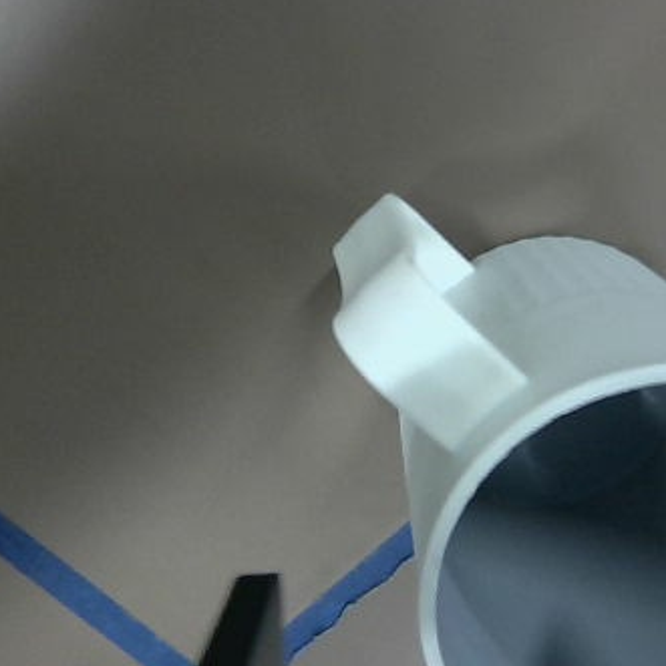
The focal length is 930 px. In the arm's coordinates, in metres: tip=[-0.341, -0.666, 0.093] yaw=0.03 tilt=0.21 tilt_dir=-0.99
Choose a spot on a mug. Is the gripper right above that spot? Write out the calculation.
Mug: at (606, 451)
Spot straight below the gripper: (422, 393)
Error right in the image ≈ 0.048 m
Error up in the image ≈ -0.013 m
Image right, in the arm's axes = (cos(yaw), sin(yaw)) = (cos(0.03), sin(0.03)) = (1.000, 0.030)
Image up, in the arm's axes = (-sin(yaw), cos(yaw)) = (-0.030, 1.000)
Move = error right * image right + error up * image up = 0.048 * (1.000, 0.030) + (-0.013) * (-0.030, 1.000) = (0.048, -0.012) m
Goal = tip + move = (-0.341, -0.666) + (0.048, -0.012) = (-0.293, -0.678) m
Length of the move = sqrt(0.048^2 + (-0.012)^2) = 0.049 m
Lined up (within 0.02 m)? 0.049 >= 0.02, so no
